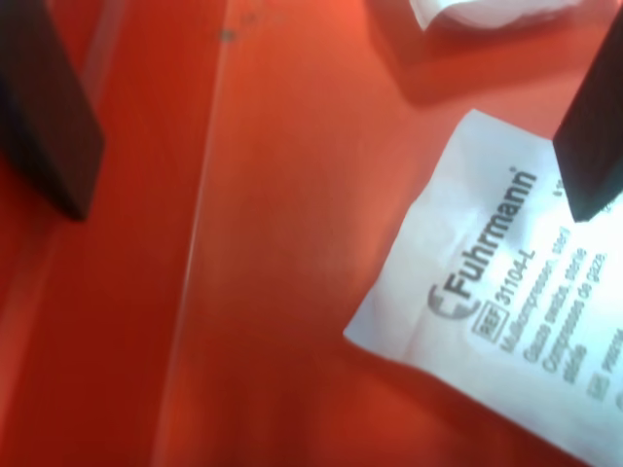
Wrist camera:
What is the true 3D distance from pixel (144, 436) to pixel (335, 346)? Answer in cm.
4.7 cm
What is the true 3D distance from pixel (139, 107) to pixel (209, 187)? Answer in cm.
4.2 cm
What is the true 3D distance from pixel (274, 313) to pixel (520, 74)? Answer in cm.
10.4 cm
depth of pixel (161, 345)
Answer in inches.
5.5 in
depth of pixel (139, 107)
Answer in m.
0.134 m
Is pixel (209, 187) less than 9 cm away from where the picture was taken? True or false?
false
